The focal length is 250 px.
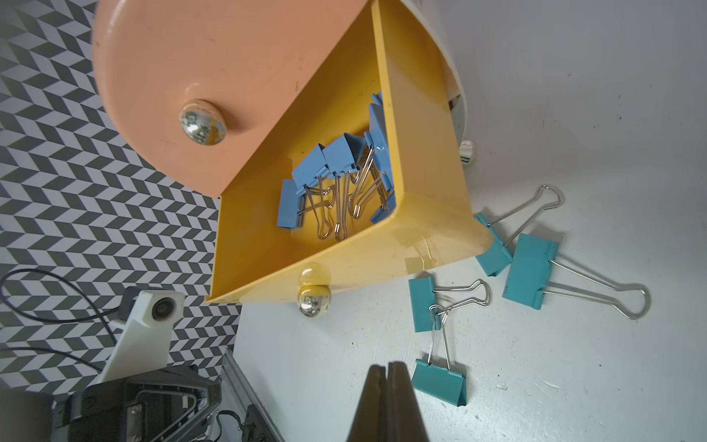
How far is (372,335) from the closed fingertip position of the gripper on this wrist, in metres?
0.21

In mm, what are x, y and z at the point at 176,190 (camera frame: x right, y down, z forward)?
(-423, -80, 542)

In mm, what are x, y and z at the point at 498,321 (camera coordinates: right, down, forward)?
(107, 70, 204)

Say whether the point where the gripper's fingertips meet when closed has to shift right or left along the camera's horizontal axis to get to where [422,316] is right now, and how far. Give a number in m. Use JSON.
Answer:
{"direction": "right", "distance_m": 0.047}

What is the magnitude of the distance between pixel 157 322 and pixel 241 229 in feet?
0.41

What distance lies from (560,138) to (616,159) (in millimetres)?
38

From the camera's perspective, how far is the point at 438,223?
0.307 feet

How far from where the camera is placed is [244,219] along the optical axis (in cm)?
23.7

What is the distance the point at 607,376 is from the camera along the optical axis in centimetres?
15.6

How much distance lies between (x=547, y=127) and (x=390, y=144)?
0.605 ft

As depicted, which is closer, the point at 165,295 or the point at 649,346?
the point at 649,346

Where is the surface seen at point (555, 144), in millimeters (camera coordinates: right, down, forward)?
(147, -63, 194)

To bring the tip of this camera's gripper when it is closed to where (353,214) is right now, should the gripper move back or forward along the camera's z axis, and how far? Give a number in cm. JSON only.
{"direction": "forward", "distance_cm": 10.9}

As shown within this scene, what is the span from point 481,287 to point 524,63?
19.1cm

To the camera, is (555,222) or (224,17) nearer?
(224,17)

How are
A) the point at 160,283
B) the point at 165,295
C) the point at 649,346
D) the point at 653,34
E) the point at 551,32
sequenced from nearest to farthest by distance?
the point at 649,346
the point at 653,34
the point at 551,32
the point at 165,295
the point at 160,283

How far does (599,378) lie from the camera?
15.8 centimetres

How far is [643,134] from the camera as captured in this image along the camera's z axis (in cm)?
16.2

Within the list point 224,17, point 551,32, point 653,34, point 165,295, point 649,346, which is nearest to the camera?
point 224,17

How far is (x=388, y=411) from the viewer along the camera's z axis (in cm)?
6.8

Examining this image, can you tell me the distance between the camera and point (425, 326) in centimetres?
23.7

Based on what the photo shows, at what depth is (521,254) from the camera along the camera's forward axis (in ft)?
0.61

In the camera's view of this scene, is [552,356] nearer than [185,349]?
Yes

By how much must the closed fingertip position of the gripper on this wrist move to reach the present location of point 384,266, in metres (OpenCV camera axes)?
(0.004, -0.033, 0.037)

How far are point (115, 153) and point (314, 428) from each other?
583 mm

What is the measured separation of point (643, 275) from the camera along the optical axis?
152 mm

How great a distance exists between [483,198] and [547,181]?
0.158 ft
